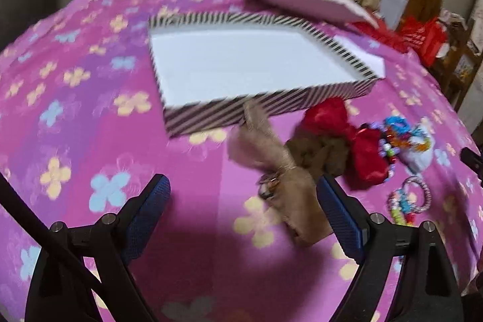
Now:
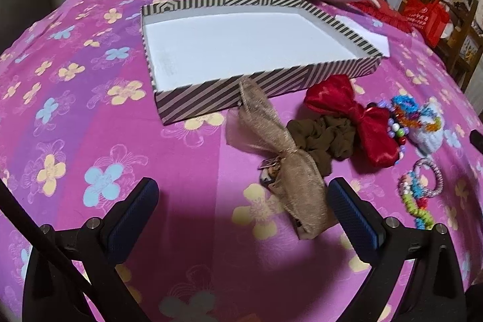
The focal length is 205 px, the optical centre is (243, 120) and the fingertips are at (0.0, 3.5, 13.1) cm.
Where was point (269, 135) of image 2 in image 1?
[268, 153]
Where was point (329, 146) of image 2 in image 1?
[323, 164]
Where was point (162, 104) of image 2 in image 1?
[170, 119]
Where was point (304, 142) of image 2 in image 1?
[301, 160]
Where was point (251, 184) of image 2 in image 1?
[251, 197]
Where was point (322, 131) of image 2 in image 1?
[317, 150]
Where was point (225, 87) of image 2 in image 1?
[230, 106]
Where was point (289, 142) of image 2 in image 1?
[288, 159]
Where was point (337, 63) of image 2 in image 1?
[334, 85]
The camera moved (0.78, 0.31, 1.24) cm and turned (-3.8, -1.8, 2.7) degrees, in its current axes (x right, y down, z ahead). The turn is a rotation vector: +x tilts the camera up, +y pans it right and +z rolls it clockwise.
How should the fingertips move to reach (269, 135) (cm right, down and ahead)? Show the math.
Same point in image 1: (268, 153)
Lens distortion: small
Without the rotation = (268, 153) rotated by (3.8, 1.8, -2.7) degrees = (276, 138)
Disparity in x = 276 − 269 = 7 px, too small to triangulate
Estimated depth ≈ 13.8 cm
Right of the camera = (x − centre x) × depth / focal length = (269 − 243) × 13.8 / 205 = 1.8 cm
Down from the camera = (y − centre y) × depth / focal length = (135 − 120) × 13.8 / 205 = 1.0 cm
From the fingertips = (right, down, depth) − fingertips = (1.8, 1.0, 13.8) − (0.0, 3.5, 13.1) = (1.8, -2.5, 0.7) cm
Is that point where the fingertips would close? no
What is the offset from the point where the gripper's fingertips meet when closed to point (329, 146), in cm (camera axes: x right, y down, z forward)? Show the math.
Same point in image 1: (323, 164)
Lens distortion: small
Without the rotation = (323, 164) rotated by (3.8, 1.8, -2.7) degrees = (331, 146)
Disparity in x = 331 − 329 = 2 px, too small to triangulate
Estimated depth ≈ 15.5 cm
Right of the camera ≈ 6.9 cm
Down from the camera ≈ 2.1 cm
From the fingertips = (right, down, depth) − fingertips = (6.9, 2.1, 15.5) − (0.0, 3.5, 13.1) = (6.9, -1.4, 2.4) cm
Is that point where the fingertips would close? no
